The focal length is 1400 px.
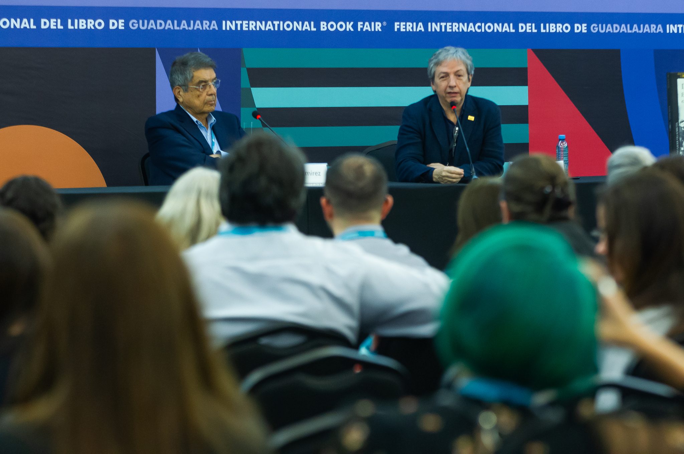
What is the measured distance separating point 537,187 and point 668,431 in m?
2.33

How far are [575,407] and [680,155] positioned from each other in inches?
129

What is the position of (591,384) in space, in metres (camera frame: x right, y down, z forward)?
(0.29, 0.18, 1.63)

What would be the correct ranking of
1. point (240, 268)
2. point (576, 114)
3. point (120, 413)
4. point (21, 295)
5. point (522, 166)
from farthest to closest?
point (576, 114)
point (522, 166)
point (240, 268)
point (21, 295)
point (120, 413)

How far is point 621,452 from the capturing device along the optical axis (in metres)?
1.49

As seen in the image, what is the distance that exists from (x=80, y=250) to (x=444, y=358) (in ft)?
1.98

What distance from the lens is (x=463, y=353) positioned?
61.5 inches

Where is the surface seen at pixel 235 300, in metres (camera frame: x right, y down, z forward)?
(-0.22, 0.15, 2.88)

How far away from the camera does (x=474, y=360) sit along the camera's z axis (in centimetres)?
153

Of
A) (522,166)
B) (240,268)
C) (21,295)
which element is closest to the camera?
(21,295)

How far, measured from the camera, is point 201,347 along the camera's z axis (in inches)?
58.1

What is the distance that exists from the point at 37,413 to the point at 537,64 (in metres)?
9.54

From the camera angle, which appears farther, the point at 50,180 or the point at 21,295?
the point at 50,180

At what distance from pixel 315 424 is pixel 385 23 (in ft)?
28.1

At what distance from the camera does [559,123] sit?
10.8 metres

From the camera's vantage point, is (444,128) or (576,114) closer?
(444,128)

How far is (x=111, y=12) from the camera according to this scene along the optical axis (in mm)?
9359

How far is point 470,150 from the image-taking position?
8.21 m

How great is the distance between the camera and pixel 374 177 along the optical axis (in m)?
4.02

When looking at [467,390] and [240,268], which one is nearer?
[467,390]

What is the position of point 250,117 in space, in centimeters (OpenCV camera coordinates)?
(-65, -78, 997)

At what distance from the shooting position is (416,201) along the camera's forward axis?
7.04m

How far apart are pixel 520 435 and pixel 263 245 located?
61.4 inches
